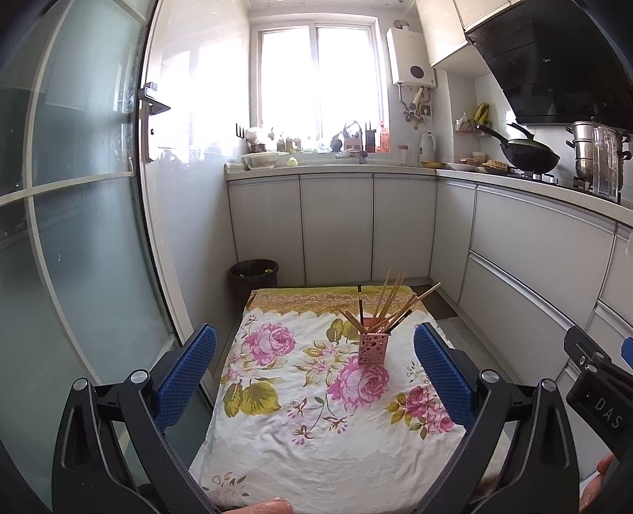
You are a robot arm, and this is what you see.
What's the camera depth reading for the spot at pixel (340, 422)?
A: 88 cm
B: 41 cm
B: 41 cm
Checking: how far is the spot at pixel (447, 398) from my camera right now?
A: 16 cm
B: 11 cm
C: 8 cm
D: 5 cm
C: 8 cm
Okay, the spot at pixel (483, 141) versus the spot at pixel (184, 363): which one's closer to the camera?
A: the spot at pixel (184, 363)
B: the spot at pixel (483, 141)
A: the spot at pixel (184, 363)
